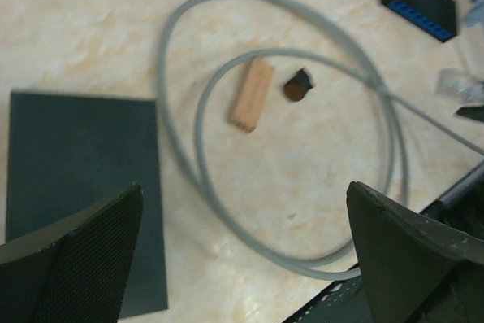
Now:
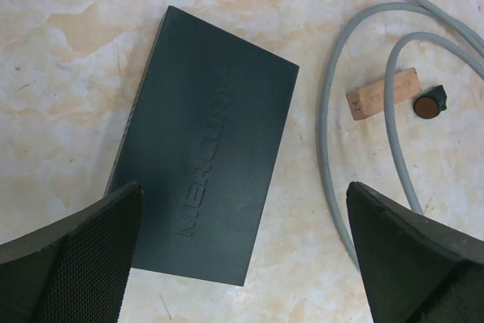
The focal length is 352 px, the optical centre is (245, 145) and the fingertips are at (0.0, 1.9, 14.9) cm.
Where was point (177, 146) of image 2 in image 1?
[60, 208]
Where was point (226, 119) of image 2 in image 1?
[101, 169]
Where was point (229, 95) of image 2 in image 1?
[96, 148]
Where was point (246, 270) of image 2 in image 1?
[166, 294]
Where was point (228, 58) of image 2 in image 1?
[84, 117]
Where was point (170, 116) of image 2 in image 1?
[44, 185]
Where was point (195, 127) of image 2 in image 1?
[71, 186]
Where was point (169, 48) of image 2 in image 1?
[23, 126]
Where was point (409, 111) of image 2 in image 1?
[283, 99]
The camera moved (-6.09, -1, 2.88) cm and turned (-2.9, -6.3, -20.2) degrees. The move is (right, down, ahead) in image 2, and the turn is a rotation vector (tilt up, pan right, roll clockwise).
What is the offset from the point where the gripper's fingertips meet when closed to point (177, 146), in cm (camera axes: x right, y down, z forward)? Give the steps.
In image 1: (60, 208)
Lens distortion: small
Without the rotation = (60, 208) rotated by (2.9, 6.3, 20.2) degrees = (100, 130)
Shift in x = 100 − 177 = -77 px
Pixels from centre = 100 − 245 = -145 px
Depth = (focal length × move right − pixels from centre × move ahead) ÷ shift = (352 × (-6.09) − (-145) × 2.88) ÷ (-77) = (-2143.68 − (-417.6)) ÷ (-77) = -1726.08 ÷ (-77) = 22.4 cm
Right of the camera = (x − centre x) × depth ÷ focal length = (177 − 245) × 22.4 ÷ 352 = -4.3 cm
Down from the camera = (y − centre y) × depth ÷ focal length = (146 − 145) × 22.4 ÷ 352 = 0.1 cm
From the fingertips = (right, down, depth) − fingertips = (-4.3, 0.1, 22.4) − (0.0, 1.9, 14.9) = (-4.3, -1.8, 7.5) cm
Would the fingertips close on that exact spot? no
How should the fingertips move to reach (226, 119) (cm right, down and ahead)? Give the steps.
In image 1: (101, 169)
Lens distortion: small
Without the rotation = (101, 169) rotated by (2.9, 6.3, 20.2) degrees = (147, 108)
Shift in x = 147 − 226 = -79 px
Pixels from centre = 147 − 245 = -98 px
Depth = (focal length × move right − pixels from centre × move ahead) ÷ shift = (352 × (-6.09) − (-98) × 2.88) ÷ (-79) = (-2143.68 − (-282.24)) ÷ (-79) = -1861.44 ÷ (-79) = 23.6 cm
Right of the camera = (x − centre x) × depth ÷ focal length = (226 − 245) × 23.6 ÷ 352 = -1.3 cm
Down from the camera = (y − centre y) × depth ÷ focal length = (119 − 145) × 23.6 ÷ 352 = -1.7 cm
From the fingertips = (right, down, depth) − fingertips = (-1.3, -1.7, 23.6) − (0.0, 1.9, 14.9) = (-1.3, -3.6, 8.7) cm
Would the fingertips close on that exact spot? no
